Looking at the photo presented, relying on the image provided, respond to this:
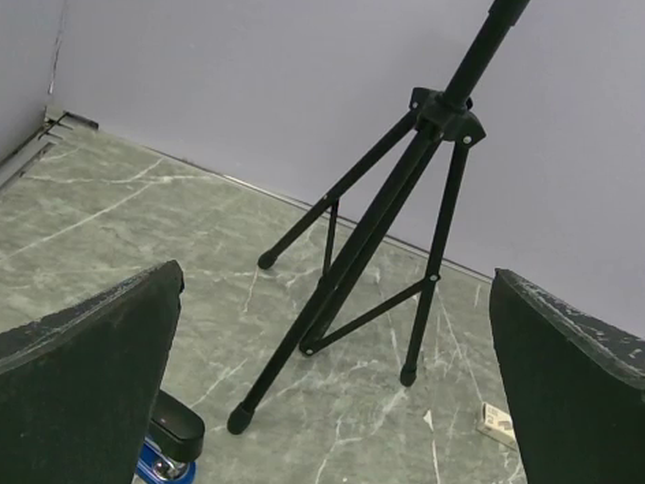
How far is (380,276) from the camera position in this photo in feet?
2.447

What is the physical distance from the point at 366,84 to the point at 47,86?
420 mm

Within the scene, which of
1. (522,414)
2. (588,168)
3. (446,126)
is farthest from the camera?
(588,168)

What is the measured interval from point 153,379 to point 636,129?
0.760m

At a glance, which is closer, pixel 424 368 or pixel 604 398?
pixel 604 398

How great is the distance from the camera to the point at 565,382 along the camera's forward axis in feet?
0.308

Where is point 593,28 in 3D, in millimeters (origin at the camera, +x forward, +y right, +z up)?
(628, 337, 265)

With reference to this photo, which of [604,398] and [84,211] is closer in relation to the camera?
[604,398]

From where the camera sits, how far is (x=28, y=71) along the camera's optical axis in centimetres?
62.9

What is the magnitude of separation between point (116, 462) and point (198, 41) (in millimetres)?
647

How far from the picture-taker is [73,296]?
1.706ft

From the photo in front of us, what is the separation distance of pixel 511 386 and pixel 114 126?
73.6cm

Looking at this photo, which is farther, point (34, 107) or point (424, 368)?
point (34, 107)

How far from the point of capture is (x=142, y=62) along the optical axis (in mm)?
697

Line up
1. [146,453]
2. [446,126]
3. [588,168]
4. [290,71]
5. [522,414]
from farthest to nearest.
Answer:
[588,168] → [290,71] → [146,453] → [446,126] → [522,414]

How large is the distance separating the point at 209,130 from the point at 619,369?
721mm

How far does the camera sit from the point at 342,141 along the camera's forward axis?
2.449 ft

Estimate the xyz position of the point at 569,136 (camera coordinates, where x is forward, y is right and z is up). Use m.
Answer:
(0.716, 0.343, 0.147)

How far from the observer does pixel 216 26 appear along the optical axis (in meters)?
0.665

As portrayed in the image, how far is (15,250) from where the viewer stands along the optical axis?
53.2cm

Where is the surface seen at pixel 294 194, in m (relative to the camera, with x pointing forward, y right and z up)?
(0.800, -0.041, 0.071)

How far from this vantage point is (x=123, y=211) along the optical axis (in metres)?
0.633

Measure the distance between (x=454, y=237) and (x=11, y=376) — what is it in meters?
0.796
